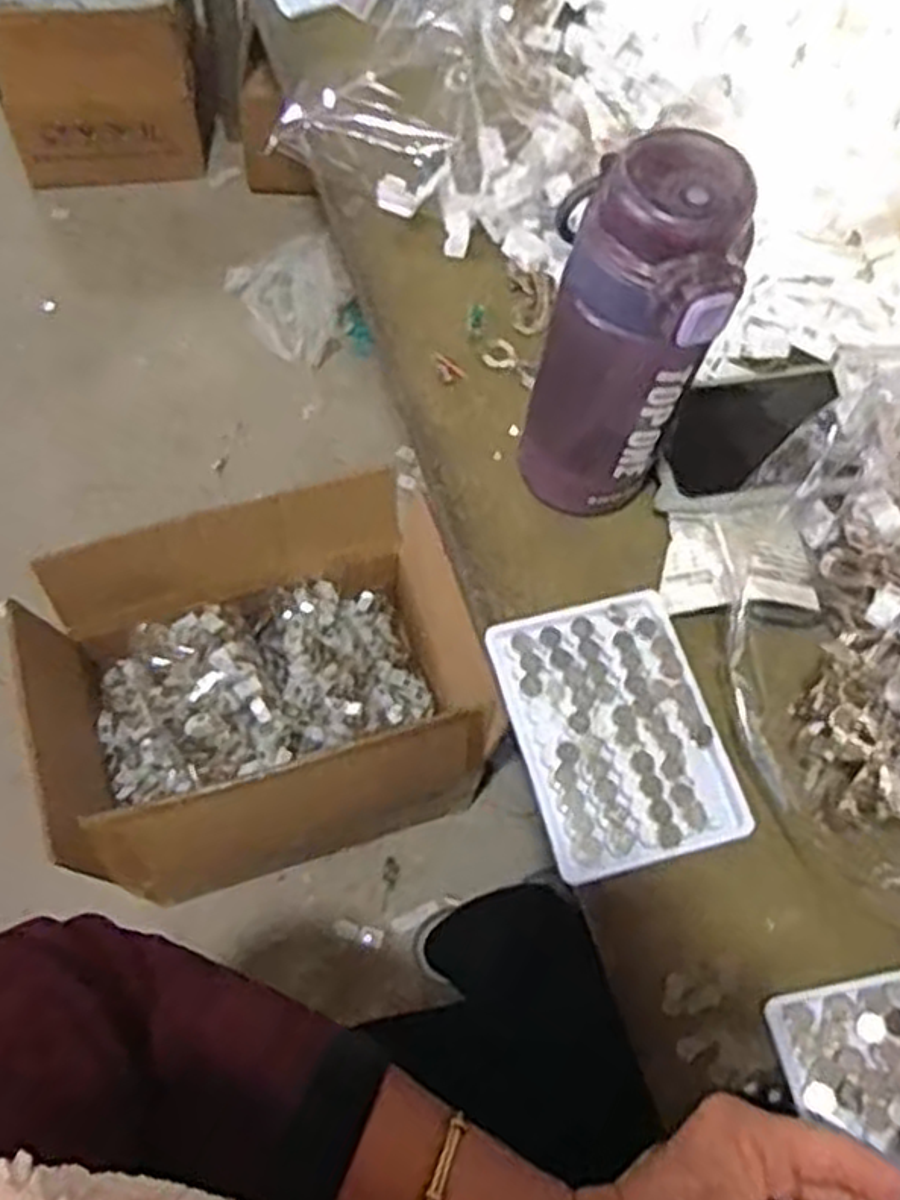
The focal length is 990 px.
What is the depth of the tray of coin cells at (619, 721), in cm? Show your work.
Opposite edges: (579, 605), (663, 862)
Actual size ≈ 13.3 cm
Size in the image = √((663 − 579)² + (862 − 605)²) = 270 px
Depth = focal length × actual size ÷ size in the image = 990 × 13.3 ÷ 270 = 48.8 cm
